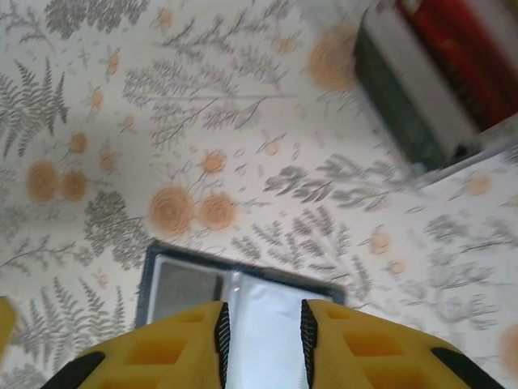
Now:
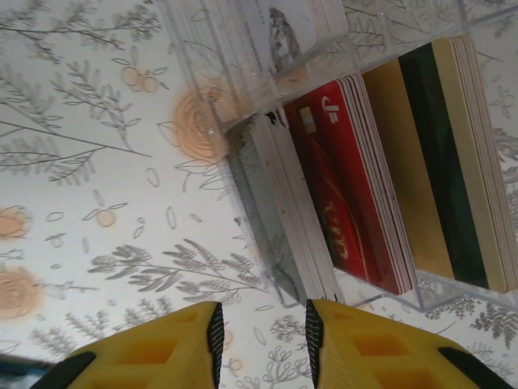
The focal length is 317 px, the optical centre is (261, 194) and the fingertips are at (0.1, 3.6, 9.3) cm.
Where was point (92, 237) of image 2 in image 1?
[264, 163]
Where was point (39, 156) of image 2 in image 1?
[227, 113]
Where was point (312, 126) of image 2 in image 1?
[416, 4]
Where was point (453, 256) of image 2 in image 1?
out of view
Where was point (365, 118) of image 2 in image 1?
out of view
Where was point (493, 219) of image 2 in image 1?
out of view
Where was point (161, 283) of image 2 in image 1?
[318, 194]
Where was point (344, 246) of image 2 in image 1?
[476, 100]
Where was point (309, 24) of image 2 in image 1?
out of view
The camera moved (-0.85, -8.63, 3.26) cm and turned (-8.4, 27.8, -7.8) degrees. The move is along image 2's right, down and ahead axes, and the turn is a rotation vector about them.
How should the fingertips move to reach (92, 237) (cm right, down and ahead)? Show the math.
In image 1: (264, 163)
Lens distortion: small
Without the rotation = (264, 163) rotated by (8.4, -27.8, 7.8) degrees = (104, 96)
Parallax in y = 96 - 237 = -141 px
Pixels from centre = 96 - 194 = -98 px
Depth = (focal length × move down - pixels from centre × move ahead) / parallax = (317 × (-8.63) - (-98) × 3.26) / (-141) = (-2735.71 - (-319.48)) / (-141) = -2416.23 / (-141) = 17.1 cm
Right of the camera = (x - centre x) × depth / focal length = (92 - 261) × 17.1 / 317 = -9.1 cm
Down from the camera = (y - centre y) × depth / focal length = (237 - 194) × 17.1 / 317 = 2.3 cm
Offset = (right, down, depth) - fingertips = (-9.1, 2.3, 17.1) - (0.1, 3.6, 9.3) = (-9.2, -1.3, 7.8) cm
Between the fingers? no
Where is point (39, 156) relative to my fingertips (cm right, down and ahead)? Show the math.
In image 1: (227, 113)
Lens distortion: small
Without the rotation = (227, 113) rotated by (8.4, -27.8, 7.8) degrees = (60, 22)
Parallax in y = 22 - 156 = -134 px
Pixels from centre = 22 - 194 = -172 px
Depth = (focal length × move down - pixels from centre × move ahead) / parallax = (317 × (-8.63) - (-172) × 3.26) / (-134) = (-2735.71 - (-560.72)) / (-134) = -2174.99 / (-134) = 16.2 cm
Right of the camera ≈ -11.5 cm
Down from the camera ≈ -2.0 cm
Offset = (right, down, depth) - fingertips = (-11.5, -2.0, 16.2) - (0.1, 3.6, 9.3) = (-11.6, -5.6, 6.9) cm
Between the fingers? no
